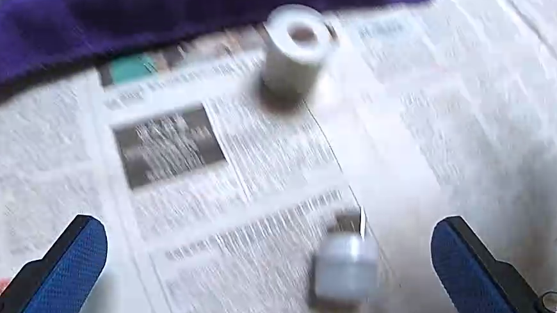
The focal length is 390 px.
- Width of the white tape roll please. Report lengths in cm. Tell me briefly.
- About 2.7 cm.
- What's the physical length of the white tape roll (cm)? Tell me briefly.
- 4.1 cm or so.
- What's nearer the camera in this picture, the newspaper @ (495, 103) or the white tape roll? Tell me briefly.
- The white tape roll, it seems.
